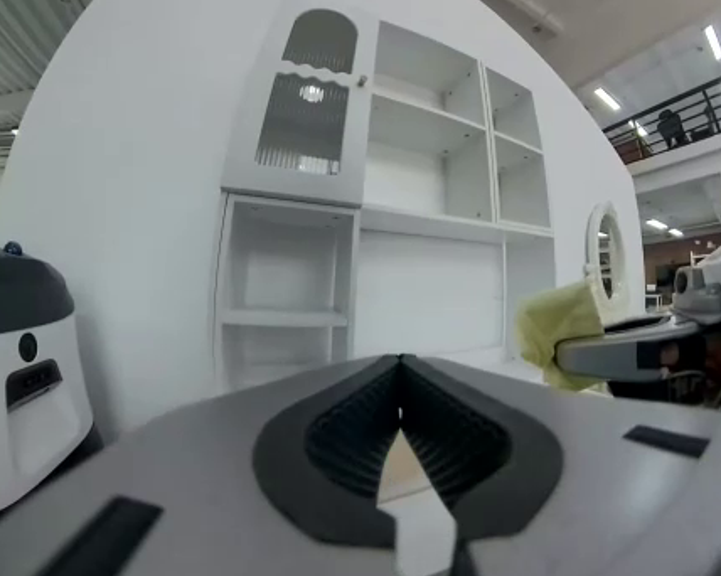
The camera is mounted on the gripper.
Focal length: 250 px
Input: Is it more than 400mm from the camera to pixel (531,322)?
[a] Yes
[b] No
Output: b
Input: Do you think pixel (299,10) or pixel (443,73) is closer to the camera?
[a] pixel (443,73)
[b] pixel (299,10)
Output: b
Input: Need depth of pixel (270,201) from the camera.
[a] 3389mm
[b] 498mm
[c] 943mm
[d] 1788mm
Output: b
